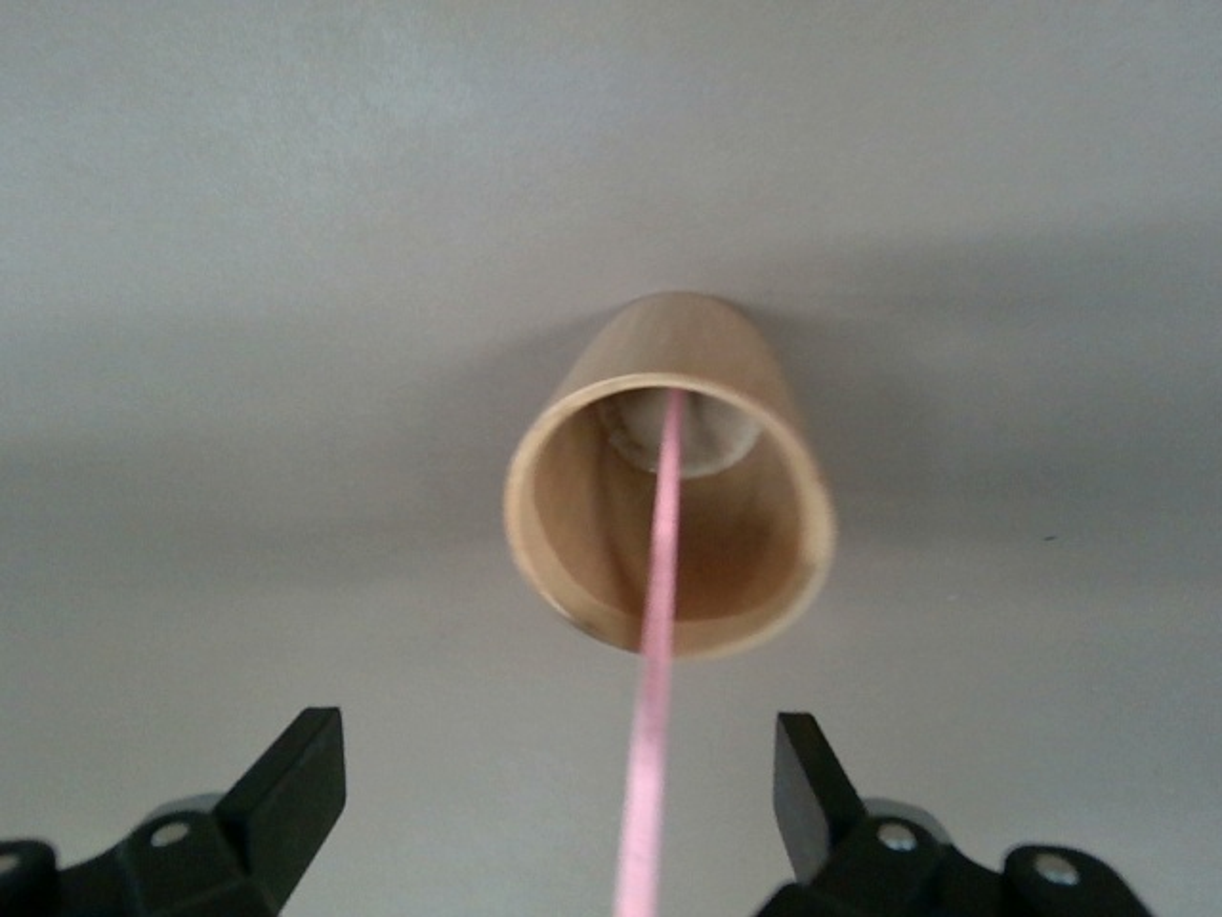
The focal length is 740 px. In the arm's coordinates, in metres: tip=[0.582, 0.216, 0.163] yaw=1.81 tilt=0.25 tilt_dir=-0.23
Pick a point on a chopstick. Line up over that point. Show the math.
Chopstick: at (650, 726)
Where the gripper would land: (589, 639)
Offset right in the picture ~ 0.017 m
Offset up in the picture ~ -0.009 m
Picture right, in the arm's axes = (cos(yaw), sin(yaw)) = (cos(1.81), sin(1.81)) = (-0.237, 0.972)
Picture up, in the arm's axes = (-sin(yaw), cos(yaw)) = (-0.972, -0.237)
Move = offset right * picture right + offset up * picture up = 0.017 * (-0.237, 0.972) + (-0.009) * (-0.972, -0.237) = (0.005, 0.019) m
Goal = tip + move = (0.582, 0.216) + (0.005, 0.019) = (0.587, 0.235) m
Length of the move = sqrt(0.005**2 + 0.019**2) = 0.01965 m
Lined up before moving (within 0.02 m)? 0.01965 < 0.02, so yes
